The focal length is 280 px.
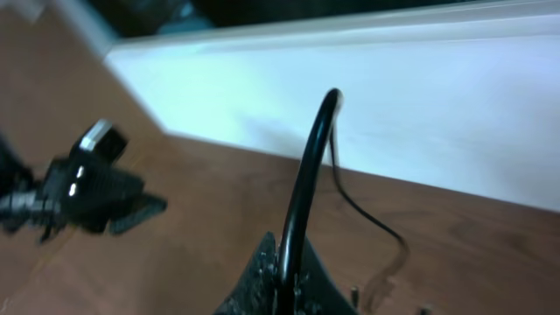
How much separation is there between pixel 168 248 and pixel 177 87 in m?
0.475

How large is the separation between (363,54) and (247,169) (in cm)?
51.3

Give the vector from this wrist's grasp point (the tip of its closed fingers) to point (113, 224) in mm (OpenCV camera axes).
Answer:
(-209, 53, 266)

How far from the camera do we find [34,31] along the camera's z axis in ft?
2.601

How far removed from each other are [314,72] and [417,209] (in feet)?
1.206

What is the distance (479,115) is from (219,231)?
2.065ft

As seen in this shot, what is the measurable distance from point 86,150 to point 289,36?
384mm

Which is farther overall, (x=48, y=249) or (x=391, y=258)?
(x=48, y=249)

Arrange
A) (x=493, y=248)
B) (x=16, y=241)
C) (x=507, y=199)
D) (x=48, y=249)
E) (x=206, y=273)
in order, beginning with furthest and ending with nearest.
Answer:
(x=48, y=249)
(x=16, y=241)
(x=206, y=273)
(x=507, y=199)
(x=493, y=248)

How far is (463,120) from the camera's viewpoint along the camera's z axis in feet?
1.552

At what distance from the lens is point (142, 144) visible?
1.093 metres

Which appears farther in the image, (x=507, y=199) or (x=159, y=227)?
(x=159, y=227)

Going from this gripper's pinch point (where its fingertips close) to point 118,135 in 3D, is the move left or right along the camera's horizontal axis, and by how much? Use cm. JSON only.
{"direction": "left", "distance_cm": 21.4}

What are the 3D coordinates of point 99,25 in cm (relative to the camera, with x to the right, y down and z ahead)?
(-57.8, -42.3, 91.3)

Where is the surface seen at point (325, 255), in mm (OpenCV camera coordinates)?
(104, 215, 617)

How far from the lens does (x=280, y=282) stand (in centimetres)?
6.7

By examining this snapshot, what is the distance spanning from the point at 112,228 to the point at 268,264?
0.361m

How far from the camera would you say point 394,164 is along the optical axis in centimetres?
64.2

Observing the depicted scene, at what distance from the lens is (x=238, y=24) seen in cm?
64.6

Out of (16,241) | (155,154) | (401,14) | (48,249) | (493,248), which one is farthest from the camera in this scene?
(155,154)

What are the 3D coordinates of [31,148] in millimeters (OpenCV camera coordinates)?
(-724, -23, 826)

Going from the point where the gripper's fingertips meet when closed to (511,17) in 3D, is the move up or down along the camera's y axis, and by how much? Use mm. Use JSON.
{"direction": "up", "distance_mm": 207}

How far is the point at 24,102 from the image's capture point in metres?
0.800

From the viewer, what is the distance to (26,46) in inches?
30.94

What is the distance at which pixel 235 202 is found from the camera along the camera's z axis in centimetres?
80.5

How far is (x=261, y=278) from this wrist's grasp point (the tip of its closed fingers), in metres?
0.029

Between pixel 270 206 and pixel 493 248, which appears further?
pixel 270 206
